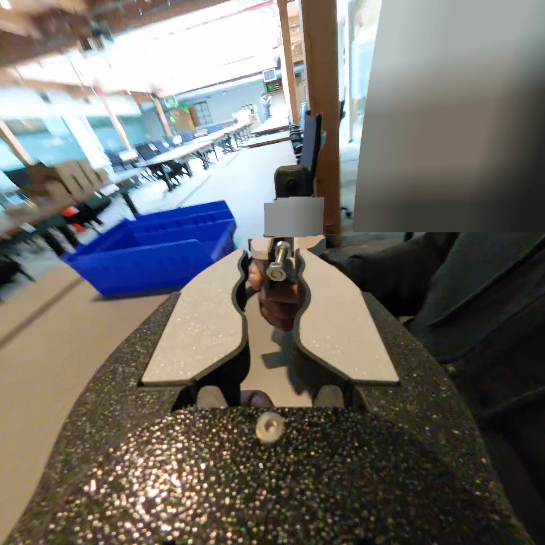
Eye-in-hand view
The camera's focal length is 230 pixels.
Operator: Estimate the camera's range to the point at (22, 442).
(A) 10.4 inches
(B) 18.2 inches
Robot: A
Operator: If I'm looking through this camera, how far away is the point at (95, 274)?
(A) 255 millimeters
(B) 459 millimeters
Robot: B
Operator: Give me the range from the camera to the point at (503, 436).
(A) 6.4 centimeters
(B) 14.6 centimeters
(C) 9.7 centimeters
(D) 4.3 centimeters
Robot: B
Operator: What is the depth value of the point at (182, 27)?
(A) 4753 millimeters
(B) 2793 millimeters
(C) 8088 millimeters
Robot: A
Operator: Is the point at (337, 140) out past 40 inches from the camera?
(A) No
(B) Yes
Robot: B
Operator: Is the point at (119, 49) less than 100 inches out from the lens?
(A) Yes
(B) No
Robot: B
